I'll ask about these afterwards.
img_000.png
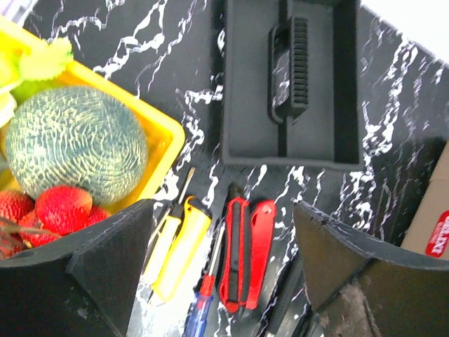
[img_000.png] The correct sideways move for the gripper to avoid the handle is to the right.
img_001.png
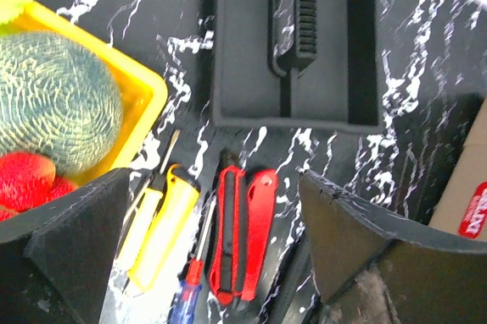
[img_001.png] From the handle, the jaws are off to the right as seen in the photo.
